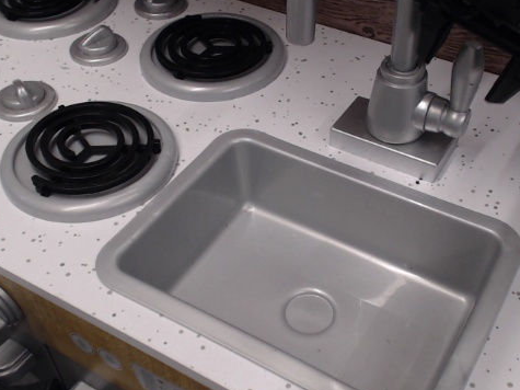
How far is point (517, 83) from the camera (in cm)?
42.2
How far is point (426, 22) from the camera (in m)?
0.424
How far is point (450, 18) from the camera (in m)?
0.416
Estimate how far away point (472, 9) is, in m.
0.418
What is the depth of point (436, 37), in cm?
43.0
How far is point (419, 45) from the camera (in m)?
0.445
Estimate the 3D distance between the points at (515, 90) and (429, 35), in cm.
6.5
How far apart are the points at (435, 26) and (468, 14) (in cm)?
2.1
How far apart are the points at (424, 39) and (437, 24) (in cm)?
1.9
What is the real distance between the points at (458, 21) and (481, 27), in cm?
1.5
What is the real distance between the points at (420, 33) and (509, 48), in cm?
5.7
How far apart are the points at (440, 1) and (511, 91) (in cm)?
7.5
